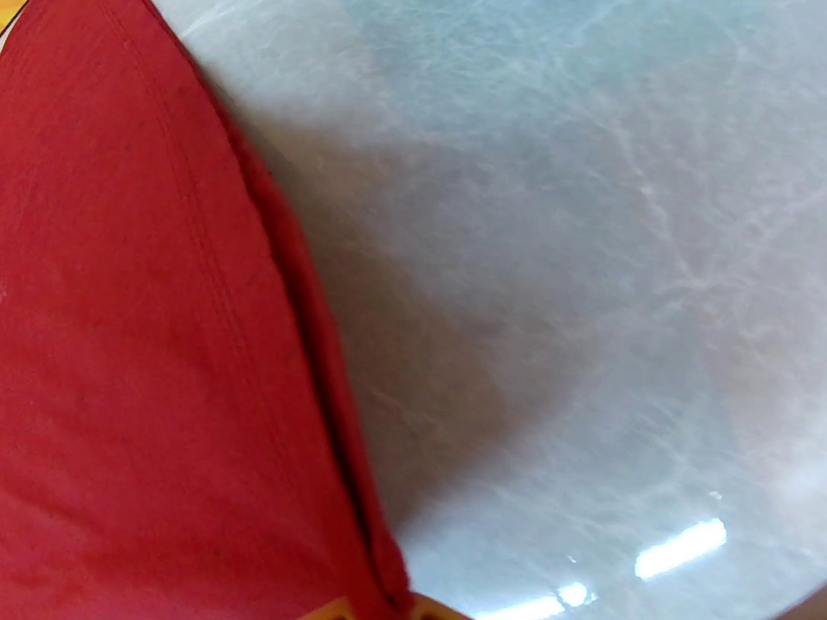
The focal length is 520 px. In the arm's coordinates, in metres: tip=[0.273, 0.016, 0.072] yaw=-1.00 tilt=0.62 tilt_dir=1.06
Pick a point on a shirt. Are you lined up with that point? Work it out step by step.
Shirt: pixel (106, 345)
Spot straight below the gripper: (445, 507)
Error right in the picture ≈ -0.140 m
Error up in the picture ≈ 0.054 m
Picture right, in the arm's axes = (cos(yaw), sin(yaw)) = (cos(-1.00), sin(-1.00)) = (0.540, -0.841)
Picture up, in the arm's axes = (-sin(yaw), cos(yaw)) = (0.841, 0.540)
Move = error right · picture right + error up · picture up = -0.140 · (0.540, -0.841) + 0.054 · (0.841, 0.540) = (-0.030, 0.147) m
Goal = tip + move = (0.273, 0.016) + (-0.030, 0.147) = (0.243, 0.163) m
Length of the move = √((-0.030)² + 0.147²) = 0.150 m
Lined up (within 0.02 m)? 0.150 ≥ 0.02, so no
